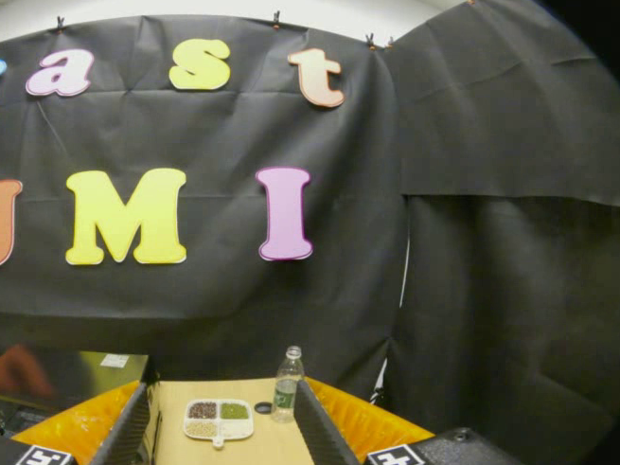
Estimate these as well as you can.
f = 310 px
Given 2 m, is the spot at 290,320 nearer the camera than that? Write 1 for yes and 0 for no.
1
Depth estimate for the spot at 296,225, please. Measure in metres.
Roughly 0.885 m from the viewpoint.
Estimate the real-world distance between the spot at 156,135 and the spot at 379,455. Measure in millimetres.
Just about 900 mm.
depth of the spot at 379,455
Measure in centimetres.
Approximately 7.0 cm.
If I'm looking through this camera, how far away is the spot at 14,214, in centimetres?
Looks like 54.7 cm.
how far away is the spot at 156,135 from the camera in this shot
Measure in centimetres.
The depth is 74.3 cm.
